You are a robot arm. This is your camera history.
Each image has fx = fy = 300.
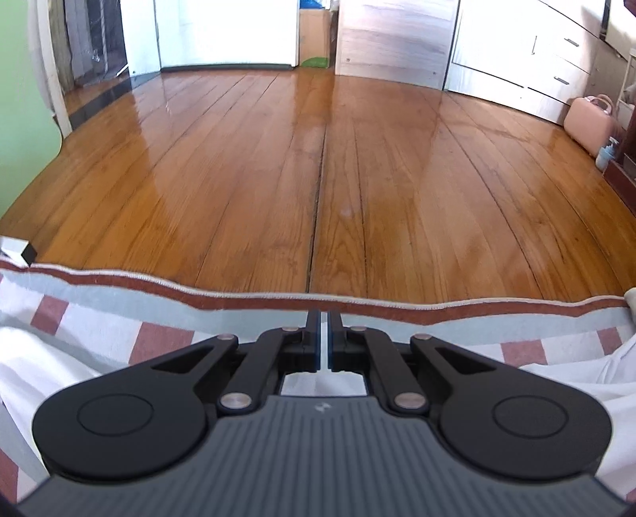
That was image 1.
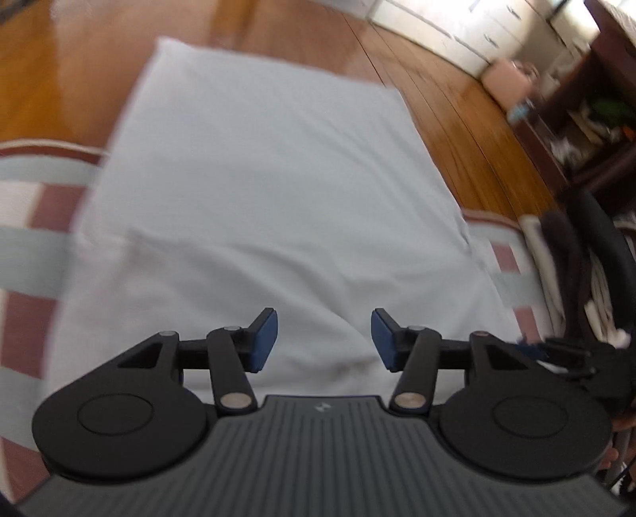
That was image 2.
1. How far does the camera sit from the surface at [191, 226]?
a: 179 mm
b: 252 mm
b
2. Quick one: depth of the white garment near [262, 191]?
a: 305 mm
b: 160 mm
a
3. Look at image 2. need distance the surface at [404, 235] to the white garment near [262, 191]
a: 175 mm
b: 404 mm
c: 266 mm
a
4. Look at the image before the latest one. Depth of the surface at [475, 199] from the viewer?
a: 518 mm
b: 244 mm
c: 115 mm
a
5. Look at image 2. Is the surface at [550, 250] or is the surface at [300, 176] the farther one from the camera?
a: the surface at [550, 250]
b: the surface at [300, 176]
a
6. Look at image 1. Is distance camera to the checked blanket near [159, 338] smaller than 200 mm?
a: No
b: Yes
a
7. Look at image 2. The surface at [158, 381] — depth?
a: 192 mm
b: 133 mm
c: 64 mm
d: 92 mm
c
